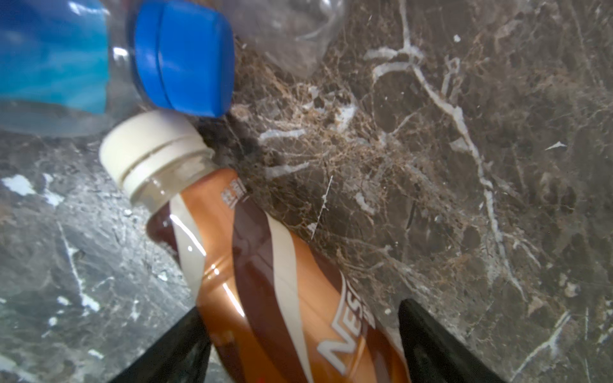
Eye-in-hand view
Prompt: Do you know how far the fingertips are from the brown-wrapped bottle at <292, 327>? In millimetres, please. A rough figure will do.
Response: around 31 mm

